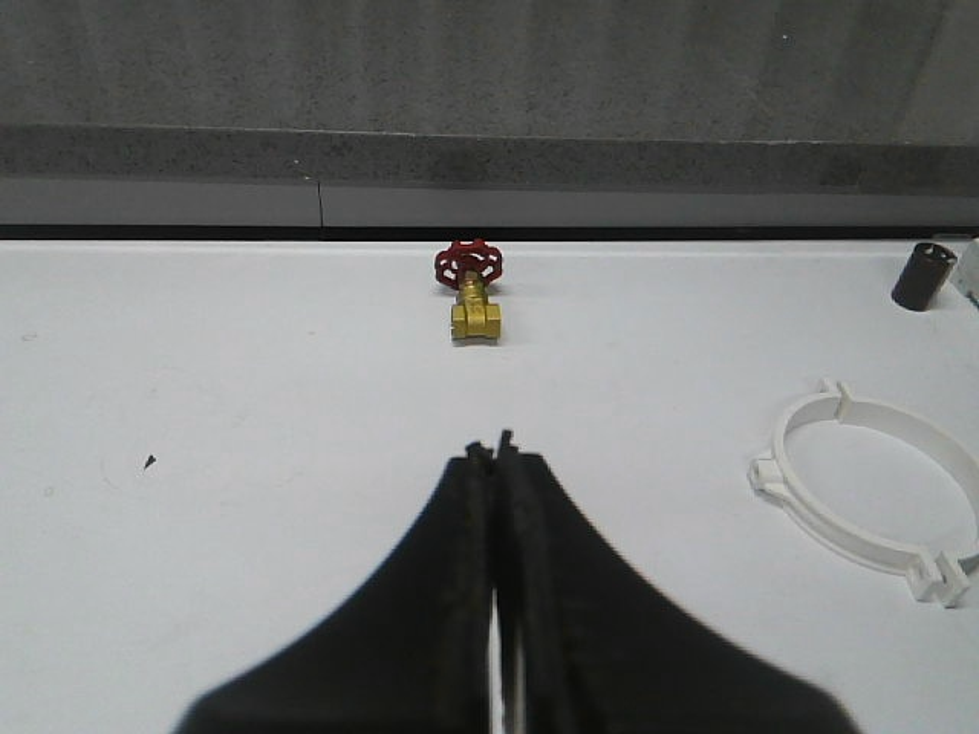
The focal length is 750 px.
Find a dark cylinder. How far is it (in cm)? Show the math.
Pixel: (926, 271)
Edge pixels: (906, 308), (940, 245)
Apparent size = √((940 - 906)² + (308 - 245)²) = 72 px
True size ≈ 5.3 cm
Depth = focal length × true size / apparent size = 750 × 5.3 / 72 = 55.2 cm
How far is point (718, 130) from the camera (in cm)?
61.3
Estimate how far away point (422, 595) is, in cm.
7.9
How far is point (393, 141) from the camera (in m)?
0.567
